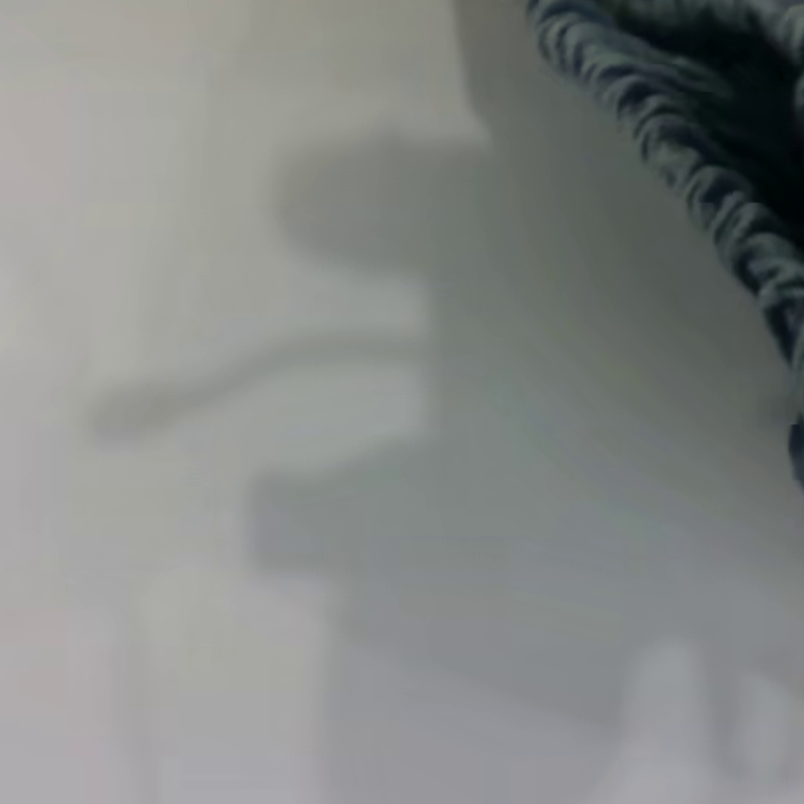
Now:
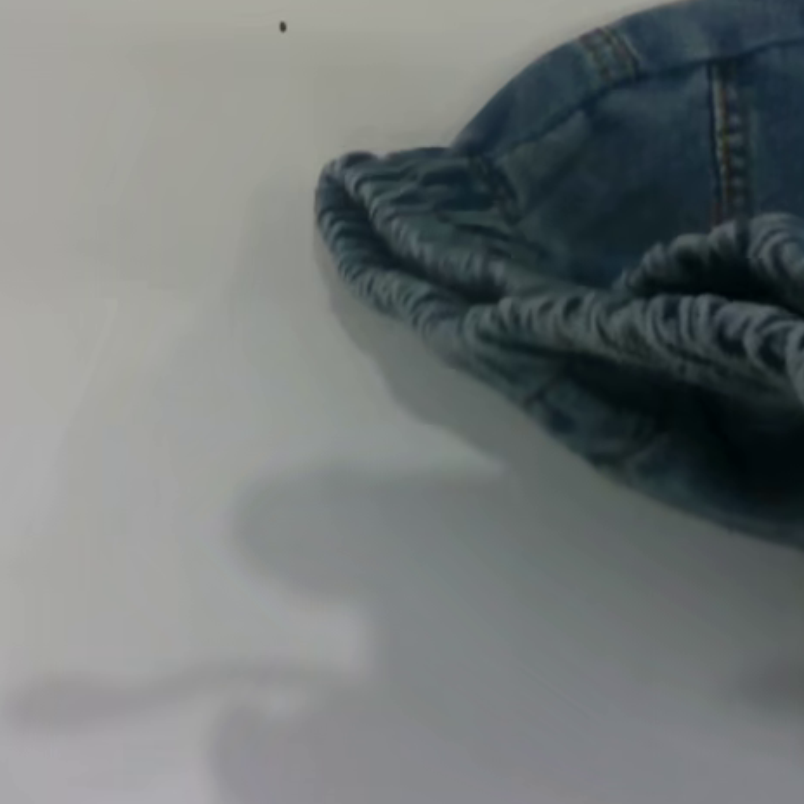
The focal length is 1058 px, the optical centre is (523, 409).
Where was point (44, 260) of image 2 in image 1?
out of view
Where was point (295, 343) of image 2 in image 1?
out of view
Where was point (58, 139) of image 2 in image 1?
out of view
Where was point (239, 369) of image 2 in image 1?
out of view
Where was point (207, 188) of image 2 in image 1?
out of view
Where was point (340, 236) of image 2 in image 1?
out of view
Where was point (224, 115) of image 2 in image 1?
out of view
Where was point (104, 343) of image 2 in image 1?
out of view
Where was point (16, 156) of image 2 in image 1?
out of view
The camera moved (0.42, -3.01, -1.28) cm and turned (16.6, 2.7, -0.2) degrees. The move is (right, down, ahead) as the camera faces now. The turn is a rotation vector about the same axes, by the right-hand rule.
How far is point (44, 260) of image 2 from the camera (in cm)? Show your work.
Same point in image 1: out of view, so can't triangulate
Depth ≈ 26.2 cm
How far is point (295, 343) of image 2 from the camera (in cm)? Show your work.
Same point in image 1: out of view, so can't triangulate
Depth ≈ 26.4 cm
